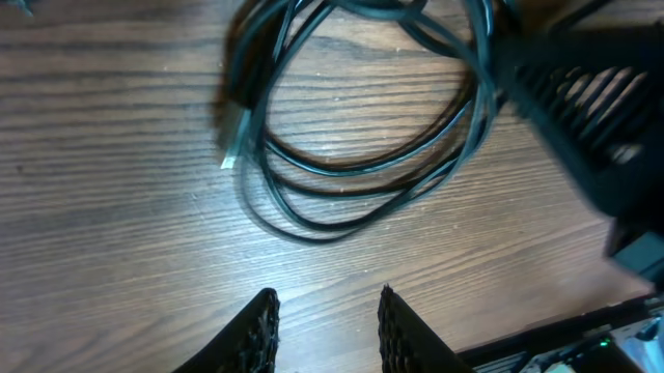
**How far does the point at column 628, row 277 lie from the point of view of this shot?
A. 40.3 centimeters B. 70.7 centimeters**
A

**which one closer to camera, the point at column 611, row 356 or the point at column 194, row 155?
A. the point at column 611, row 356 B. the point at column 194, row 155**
B

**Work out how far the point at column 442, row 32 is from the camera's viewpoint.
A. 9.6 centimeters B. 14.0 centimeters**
B

